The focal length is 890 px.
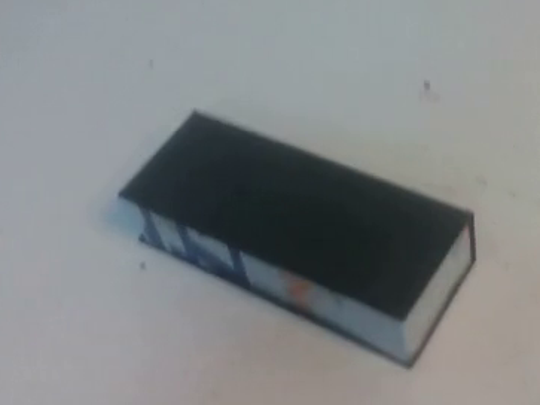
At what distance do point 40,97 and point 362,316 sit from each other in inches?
11.87

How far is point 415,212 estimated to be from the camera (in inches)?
16.67

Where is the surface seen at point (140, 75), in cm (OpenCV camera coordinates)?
(-8.5, -8.4, 59.6)

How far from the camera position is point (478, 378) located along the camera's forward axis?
0.399 m

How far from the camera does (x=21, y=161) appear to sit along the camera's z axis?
0.560 meters

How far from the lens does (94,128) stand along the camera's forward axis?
56.8cm

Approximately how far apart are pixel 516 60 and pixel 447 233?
0.562 feet

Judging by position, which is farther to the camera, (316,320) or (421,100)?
(421,100)

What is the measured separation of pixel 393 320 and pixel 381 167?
0.423 feet

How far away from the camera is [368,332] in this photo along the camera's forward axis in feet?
1.342

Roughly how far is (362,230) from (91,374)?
0.483 feet

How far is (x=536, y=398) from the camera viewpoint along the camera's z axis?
387 millimetres

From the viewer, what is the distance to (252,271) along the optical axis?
0.436m

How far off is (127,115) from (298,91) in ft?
0.359

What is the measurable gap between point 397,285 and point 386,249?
21 mm

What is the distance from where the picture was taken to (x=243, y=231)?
0.436 m

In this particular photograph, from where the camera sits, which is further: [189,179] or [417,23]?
[417,23]

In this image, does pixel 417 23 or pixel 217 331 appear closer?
pixel 217 331

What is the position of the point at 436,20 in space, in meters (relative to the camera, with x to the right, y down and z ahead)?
(0.108, -0.119, 0.573)

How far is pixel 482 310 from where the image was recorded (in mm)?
421

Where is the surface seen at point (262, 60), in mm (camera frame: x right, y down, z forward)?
(-5, -93, 581)
